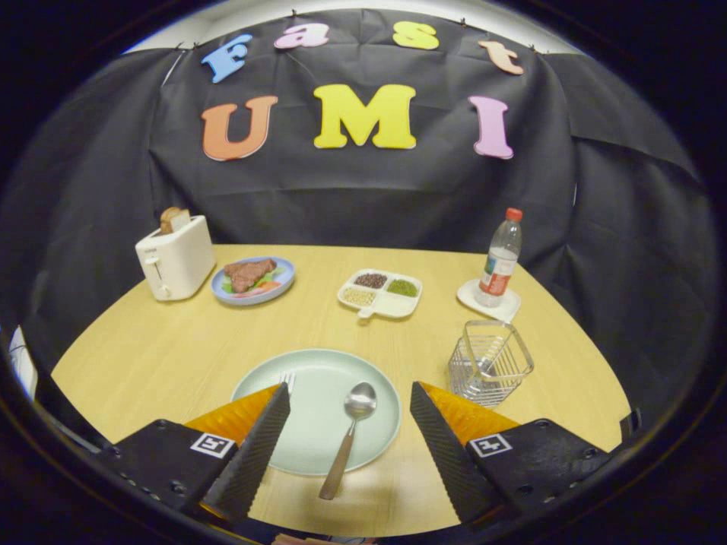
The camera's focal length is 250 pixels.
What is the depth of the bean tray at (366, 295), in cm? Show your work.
Actual span ≈ 16.9 cm
Edge pixels: (338, 293), (420, 293)
Span in the image = 420 - 338 = 82 px
Depth = focal length × actual span / span in the image = 250 × 16.9 / 82 = 51.5 cm
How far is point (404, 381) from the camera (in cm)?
30.0
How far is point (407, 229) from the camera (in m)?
0.869
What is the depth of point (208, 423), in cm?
7.6
